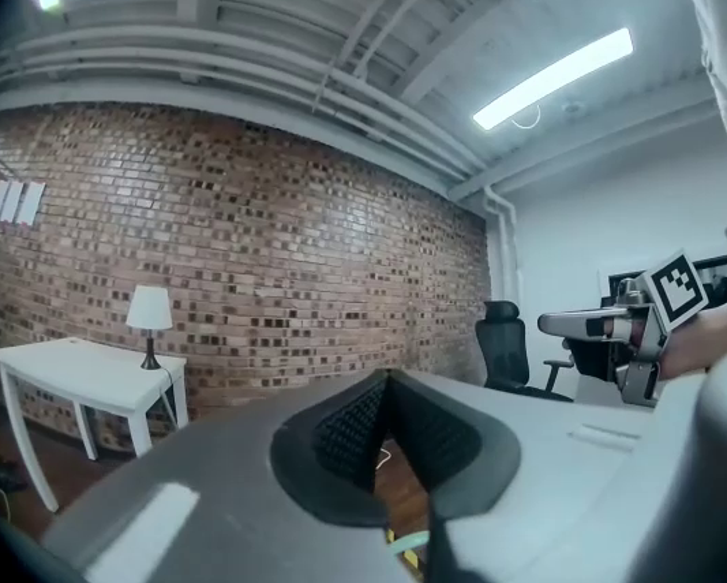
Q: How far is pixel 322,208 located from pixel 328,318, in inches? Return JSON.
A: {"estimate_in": 30.8}
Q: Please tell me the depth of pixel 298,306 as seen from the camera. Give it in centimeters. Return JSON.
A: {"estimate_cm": 129.6}
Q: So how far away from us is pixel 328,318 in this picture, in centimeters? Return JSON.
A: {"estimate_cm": 138.8}
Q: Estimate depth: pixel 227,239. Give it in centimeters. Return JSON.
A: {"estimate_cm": 110.2}
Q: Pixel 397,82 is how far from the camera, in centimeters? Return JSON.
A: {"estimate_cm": 117.4}
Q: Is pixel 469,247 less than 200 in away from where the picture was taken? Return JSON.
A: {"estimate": true}
